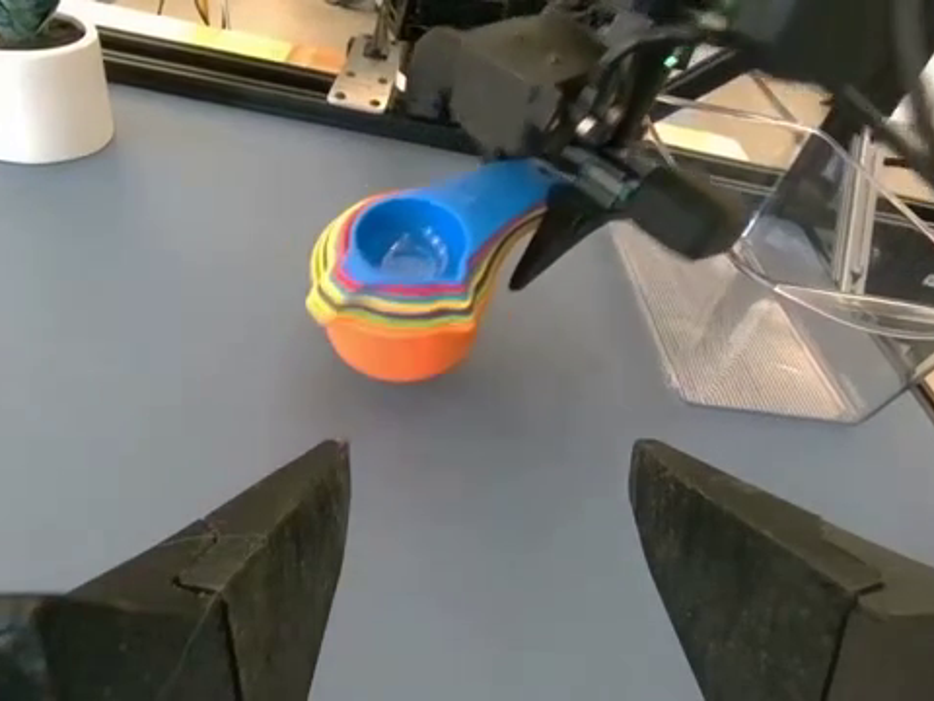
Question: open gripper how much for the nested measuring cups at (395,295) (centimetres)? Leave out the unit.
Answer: 7.5

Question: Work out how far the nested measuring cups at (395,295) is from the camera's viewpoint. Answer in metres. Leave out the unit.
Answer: 0.268

